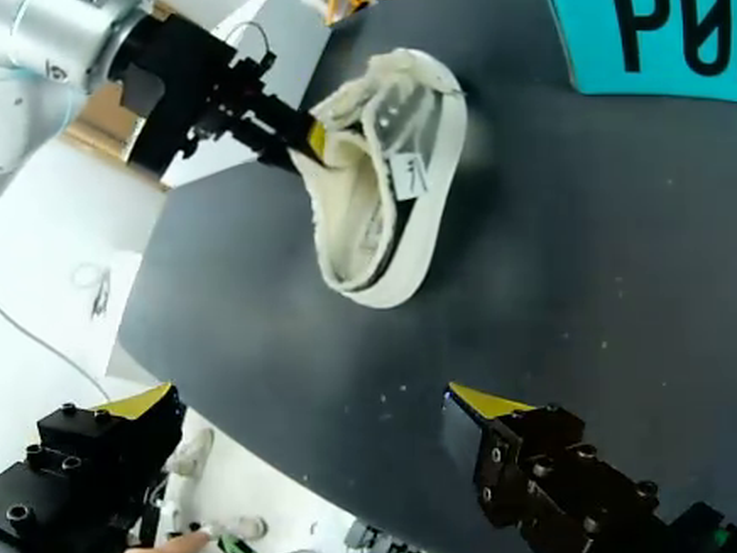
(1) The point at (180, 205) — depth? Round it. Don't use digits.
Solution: Sixty-two centimetres.
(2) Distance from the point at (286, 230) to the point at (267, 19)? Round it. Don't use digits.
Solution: Thirty-four centimetres.
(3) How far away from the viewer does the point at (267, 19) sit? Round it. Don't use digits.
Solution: Forty-two centimetres.
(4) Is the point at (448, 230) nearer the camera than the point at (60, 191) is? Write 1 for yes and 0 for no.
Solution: 1
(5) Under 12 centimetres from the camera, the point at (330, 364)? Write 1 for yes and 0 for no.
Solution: 0
